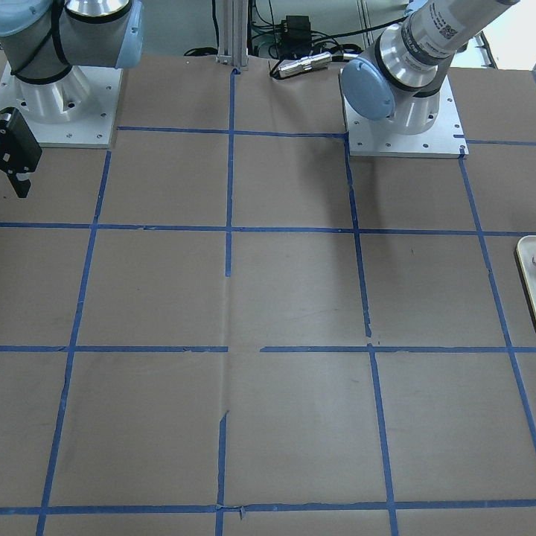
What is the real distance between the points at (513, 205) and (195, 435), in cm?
75.2
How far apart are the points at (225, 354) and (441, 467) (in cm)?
37.2
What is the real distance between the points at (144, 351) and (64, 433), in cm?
16.6
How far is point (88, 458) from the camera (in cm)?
75.9
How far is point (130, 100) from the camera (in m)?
1.13
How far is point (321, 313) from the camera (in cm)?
89.1
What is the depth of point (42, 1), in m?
0.89
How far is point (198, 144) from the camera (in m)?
1.07
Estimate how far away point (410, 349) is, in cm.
86.8
